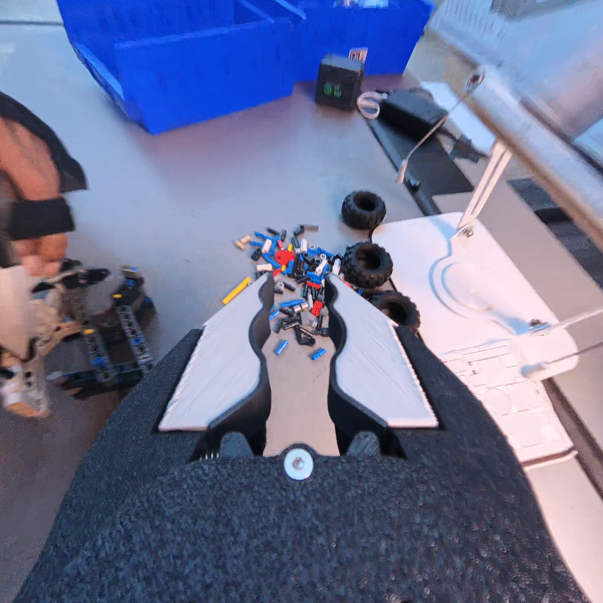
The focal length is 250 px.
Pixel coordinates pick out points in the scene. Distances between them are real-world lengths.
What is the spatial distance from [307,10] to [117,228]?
45.1cm

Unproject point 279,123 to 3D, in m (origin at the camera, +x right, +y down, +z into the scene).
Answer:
(-0.037, -0.296, 0.422)

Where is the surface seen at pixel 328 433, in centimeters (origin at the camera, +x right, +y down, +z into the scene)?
(2.3, 11.3, 21.7)

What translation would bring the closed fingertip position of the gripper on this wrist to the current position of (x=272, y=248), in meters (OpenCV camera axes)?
(-0.034, -0.048, 0.145)

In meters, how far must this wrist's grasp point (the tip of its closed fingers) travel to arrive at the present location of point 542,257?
0.375

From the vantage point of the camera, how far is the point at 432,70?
58.0 centimetres

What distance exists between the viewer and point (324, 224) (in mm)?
329

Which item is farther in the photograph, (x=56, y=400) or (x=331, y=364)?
(x=56, y=400)

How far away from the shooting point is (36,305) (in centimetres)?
18.4

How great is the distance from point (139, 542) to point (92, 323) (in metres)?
0.184

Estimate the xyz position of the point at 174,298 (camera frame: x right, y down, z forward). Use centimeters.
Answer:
(-13.1, -0.3, 26.0)

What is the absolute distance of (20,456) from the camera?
189 millimetres

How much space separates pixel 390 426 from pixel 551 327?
0.905 ft

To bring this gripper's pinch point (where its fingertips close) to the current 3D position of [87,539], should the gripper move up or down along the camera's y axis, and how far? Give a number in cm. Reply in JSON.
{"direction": "down", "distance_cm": 5.7}

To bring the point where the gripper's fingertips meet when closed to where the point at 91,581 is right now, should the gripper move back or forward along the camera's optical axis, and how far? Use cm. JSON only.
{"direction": "back", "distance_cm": 11.5}

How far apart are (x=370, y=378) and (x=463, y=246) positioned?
325mm

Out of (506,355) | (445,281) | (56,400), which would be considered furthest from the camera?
(445,281)

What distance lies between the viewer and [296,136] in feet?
1.345

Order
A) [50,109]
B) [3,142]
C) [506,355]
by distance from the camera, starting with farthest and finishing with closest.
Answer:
[50,109] > [506,355] > [3,142]

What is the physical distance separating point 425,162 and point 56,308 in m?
0.506

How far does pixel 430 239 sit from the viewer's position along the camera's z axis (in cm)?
32.9

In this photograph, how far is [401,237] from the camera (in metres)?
0.327

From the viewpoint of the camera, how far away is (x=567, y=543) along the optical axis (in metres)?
0.197

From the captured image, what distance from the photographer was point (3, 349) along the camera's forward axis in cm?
15.8

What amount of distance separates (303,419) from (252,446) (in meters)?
0.046

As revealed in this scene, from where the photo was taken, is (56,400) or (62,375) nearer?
(62,375)

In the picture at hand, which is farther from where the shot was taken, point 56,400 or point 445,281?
point 445,281
